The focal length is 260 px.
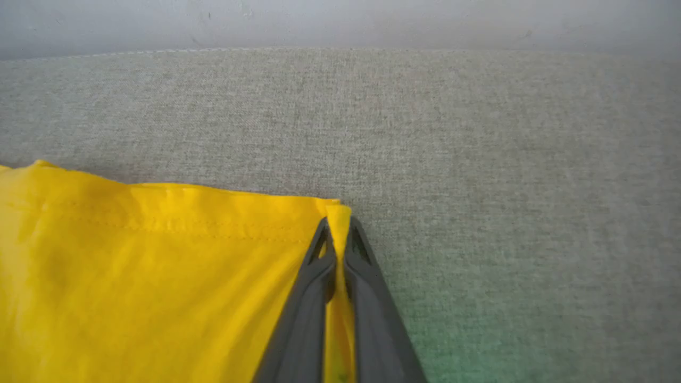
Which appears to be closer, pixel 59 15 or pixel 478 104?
pixel 478 104

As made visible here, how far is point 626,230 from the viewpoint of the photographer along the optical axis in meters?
0.11

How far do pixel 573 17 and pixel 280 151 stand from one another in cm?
24.3

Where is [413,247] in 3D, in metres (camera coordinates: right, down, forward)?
(0.030, 0.023, 0.106)

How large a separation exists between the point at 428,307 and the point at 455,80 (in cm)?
11.5

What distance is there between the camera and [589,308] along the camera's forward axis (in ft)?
0.31

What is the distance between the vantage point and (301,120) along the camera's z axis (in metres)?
0.13

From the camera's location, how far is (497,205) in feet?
0.37

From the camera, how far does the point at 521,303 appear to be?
9.6 cm

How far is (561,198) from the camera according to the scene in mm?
112

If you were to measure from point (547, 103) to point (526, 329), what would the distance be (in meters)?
0.11

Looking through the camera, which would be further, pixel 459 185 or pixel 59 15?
pixel 59 15

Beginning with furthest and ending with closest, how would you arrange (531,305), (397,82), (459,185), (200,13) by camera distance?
(200,13) > (397,82) > (459,185) > (531,305)

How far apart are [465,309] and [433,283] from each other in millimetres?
14

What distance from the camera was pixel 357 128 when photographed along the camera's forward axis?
128 millimetres

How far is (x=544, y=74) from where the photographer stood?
141 mm

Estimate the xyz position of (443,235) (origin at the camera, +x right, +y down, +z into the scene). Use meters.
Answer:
(0.043, 0.019, 0.107)

